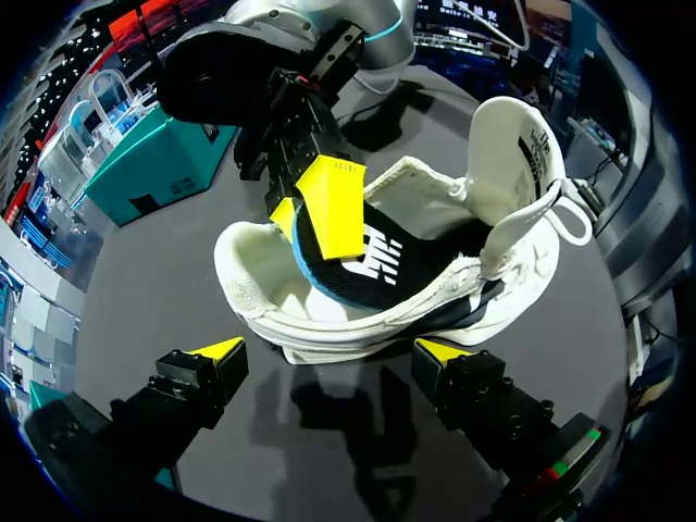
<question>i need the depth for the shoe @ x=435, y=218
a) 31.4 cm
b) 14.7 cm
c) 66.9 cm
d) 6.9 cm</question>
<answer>b</answer>
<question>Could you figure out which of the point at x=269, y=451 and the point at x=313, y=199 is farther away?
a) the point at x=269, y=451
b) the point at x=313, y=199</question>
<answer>a</answer>
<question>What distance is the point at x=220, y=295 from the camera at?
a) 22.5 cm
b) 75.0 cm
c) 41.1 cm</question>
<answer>a</answer>
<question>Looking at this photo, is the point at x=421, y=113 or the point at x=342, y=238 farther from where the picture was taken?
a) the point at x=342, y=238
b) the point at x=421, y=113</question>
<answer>b</answer>
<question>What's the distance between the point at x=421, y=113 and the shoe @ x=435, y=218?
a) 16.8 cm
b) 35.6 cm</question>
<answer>b</answer>
